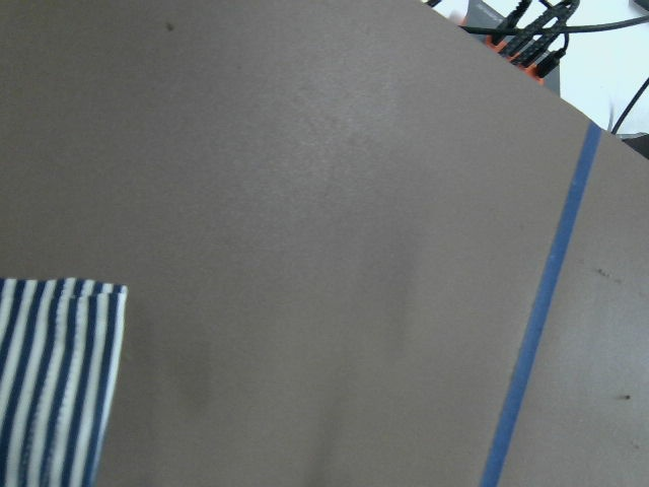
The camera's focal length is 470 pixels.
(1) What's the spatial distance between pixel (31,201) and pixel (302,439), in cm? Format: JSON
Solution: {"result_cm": 13.9}
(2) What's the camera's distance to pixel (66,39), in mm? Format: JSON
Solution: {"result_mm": 175}
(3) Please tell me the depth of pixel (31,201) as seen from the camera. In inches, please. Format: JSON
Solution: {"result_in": 6.6}
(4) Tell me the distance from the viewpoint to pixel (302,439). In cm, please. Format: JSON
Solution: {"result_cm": 19.5}
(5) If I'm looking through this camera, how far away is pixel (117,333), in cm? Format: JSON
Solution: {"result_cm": 16.9}
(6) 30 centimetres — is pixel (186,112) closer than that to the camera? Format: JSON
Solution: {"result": true}
